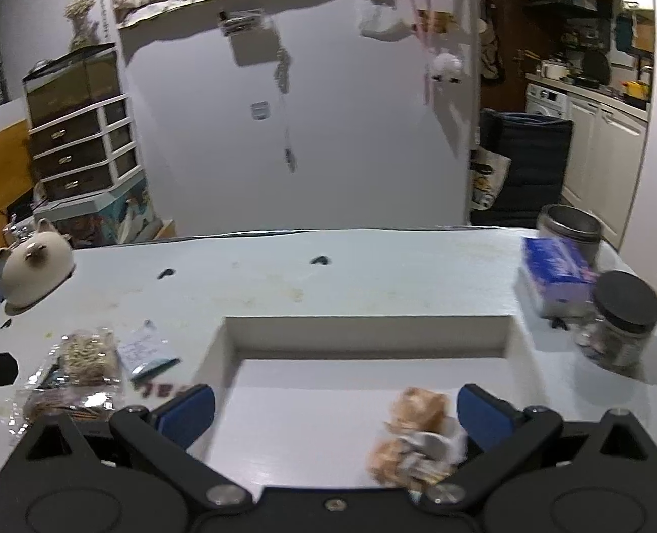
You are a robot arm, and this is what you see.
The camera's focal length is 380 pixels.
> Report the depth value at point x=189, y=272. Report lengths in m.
About 0.577 m from the camera.
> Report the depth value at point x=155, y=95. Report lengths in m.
About 1.087 m from the camera.
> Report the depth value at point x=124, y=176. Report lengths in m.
About 1.107 m from the camera.
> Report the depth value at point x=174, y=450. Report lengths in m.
About 0.070 m from the camera.
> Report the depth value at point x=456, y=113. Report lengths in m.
About 1.060 m from the camera.
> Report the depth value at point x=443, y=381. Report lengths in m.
About 0.355 m from the camera.
